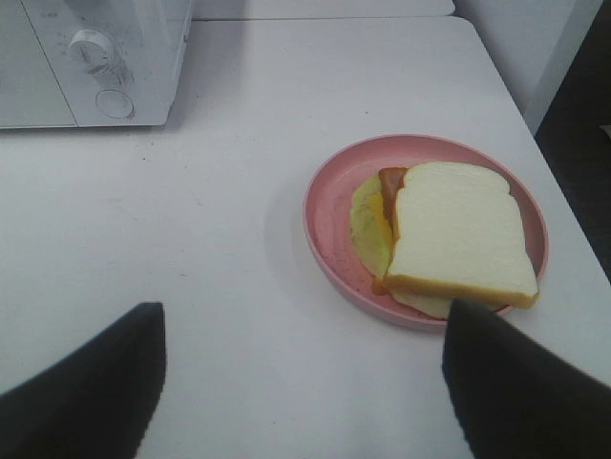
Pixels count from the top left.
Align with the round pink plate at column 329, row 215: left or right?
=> right
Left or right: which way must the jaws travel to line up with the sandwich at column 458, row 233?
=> right
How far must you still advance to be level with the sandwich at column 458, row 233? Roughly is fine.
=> 24 cm
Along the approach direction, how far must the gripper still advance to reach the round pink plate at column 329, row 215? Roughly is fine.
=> 31 cm
